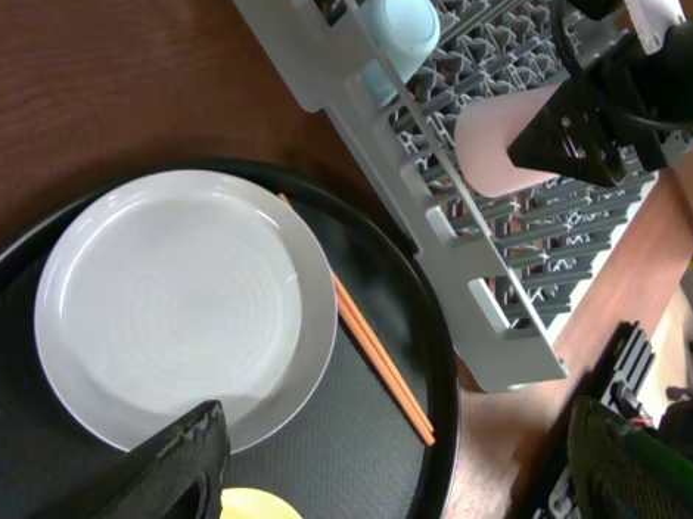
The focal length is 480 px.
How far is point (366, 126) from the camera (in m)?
0.377
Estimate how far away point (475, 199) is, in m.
0.489
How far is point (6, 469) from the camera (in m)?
0.255
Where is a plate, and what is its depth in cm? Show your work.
Position in the image: (186, 304)
Opposite edges: (36, 309), (335, 313)
Apparent span = √((335 − 36)² + (313 − 309)²) = 299 px
Real span ≈ 18.5 cm
Depth = focal length × real span ÷ apparent span = 480 × 18.5 ÷ 299 = 29.7 cm
